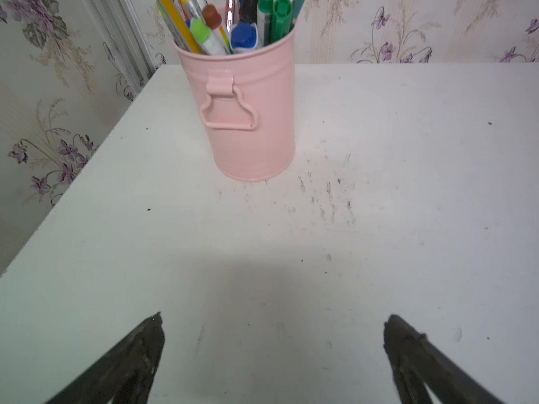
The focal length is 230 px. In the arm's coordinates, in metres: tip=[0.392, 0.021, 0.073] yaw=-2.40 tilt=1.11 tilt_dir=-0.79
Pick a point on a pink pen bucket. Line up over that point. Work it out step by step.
Pink pen bucket: at (268, 122)
Going straight down, the gripper lands at: (281, 347)
Gap right in the image ~ -0.003 m
Gap up in the image ~ 0.143 m
Image right, in the arm's axes = (cos(yaw), sin(yaw)) = (cos(-2.40), sin(-2.40)) = (-0.737, -0.675)
Image up, in the arm's axes = (-sin(yaw), cos(yaw)) = (0.675, -0.737)
Move = gap right * image right + gap up * image up = -0.003 * (-0.737, -0.675) + 0.143 * (0.675, -0.737) = (0.099, -0.103) m
New position = tip + move = (0.392, 0.021) + (0.099, -0.103) = (0.491, -0.082) m
Distance to move = sqrt(0.099**2 + (-0.103)**2) = 0.143 m
Lined up before the move (within 0.02 m)? 0.143 >= 0.02, so no
